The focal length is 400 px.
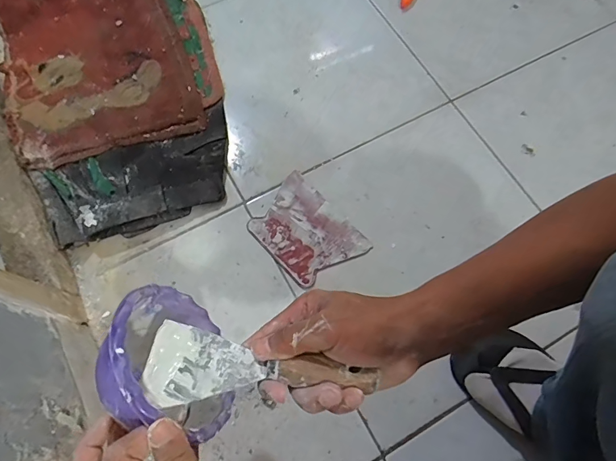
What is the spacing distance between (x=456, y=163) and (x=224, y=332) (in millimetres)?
451

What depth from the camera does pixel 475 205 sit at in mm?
630

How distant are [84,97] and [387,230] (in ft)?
1.751

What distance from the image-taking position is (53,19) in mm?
707

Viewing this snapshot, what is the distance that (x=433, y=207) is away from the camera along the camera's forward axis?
0.629m

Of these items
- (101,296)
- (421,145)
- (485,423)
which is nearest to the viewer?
(485,423)

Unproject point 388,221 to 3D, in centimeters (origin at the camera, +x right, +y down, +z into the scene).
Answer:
(12.6, -1.4, 62.3)

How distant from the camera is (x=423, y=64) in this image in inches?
28.40

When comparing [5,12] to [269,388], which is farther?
[5,12]

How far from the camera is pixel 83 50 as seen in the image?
27.19 inches

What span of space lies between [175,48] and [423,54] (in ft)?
1.456

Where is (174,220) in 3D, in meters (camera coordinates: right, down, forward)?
(-0.206, -0.015, 0.618)

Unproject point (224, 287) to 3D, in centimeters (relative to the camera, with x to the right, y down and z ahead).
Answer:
(-12.3, 8.4, 59.2)

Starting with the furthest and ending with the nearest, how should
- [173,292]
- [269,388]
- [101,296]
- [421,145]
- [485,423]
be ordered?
[421,145], [101,296], [485,423], [173,292], [269,388]

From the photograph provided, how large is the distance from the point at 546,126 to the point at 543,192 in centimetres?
12.4

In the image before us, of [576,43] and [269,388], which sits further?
[576,43]

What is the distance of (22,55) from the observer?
70.7 centimetres

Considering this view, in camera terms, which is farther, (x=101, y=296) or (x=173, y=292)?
(x=101, y=296)

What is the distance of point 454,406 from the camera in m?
0.536

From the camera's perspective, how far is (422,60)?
2.364ft

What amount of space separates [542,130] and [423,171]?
0.223 metres

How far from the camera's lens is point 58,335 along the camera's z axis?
1.543 ft

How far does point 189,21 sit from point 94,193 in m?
0.367
